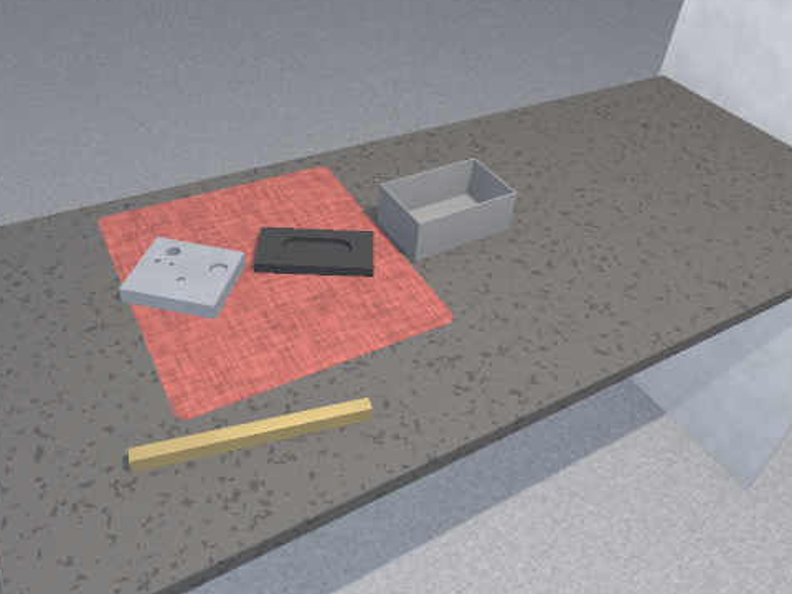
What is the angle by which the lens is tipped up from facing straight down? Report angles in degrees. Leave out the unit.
47
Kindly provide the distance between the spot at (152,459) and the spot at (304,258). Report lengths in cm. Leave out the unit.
34.6
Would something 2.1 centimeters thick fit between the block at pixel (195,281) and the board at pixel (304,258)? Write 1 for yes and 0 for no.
0
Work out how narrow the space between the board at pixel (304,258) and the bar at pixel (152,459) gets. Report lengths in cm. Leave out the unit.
22.4
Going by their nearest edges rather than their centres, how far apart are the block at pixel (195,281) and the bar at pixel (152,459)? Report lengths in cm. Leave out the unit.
18.2
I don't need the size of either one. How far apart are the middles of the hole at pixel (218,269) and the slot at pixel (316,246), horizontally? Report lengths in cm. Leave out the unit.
14.0
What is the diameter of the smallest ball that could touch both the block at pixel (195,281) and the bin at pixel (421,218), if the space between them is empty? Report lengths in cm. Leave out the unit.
21.6
